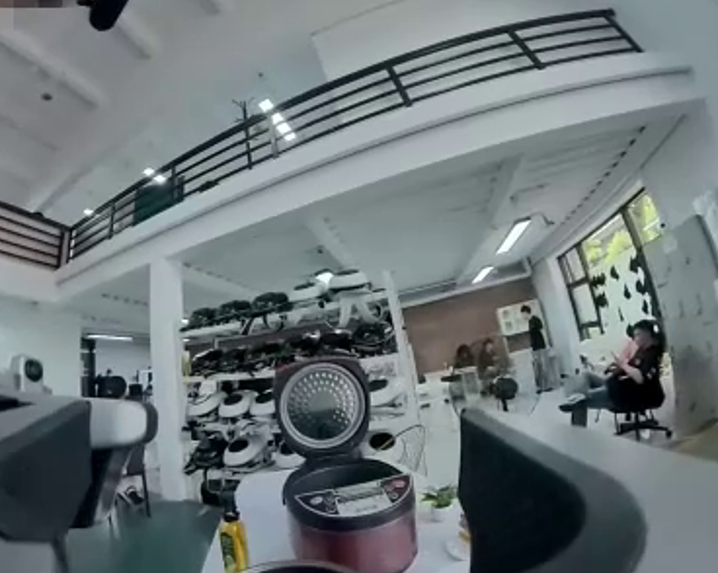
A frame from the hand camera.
Query: From the camera, how far is point [100, 147]?
a: 195 cm
b: 545 cm
c: 117 cm
d: 326 cm
Result: d
Query: How far back from the lens is the cooker at [350, 533]?
a: 42 cm
b: 125 cm
c: 72 cm
Result: a
Query: closer one? point [223, 421] / point [500, 172]
a: point [223, 421]
b: point [500, 172]
Result: a
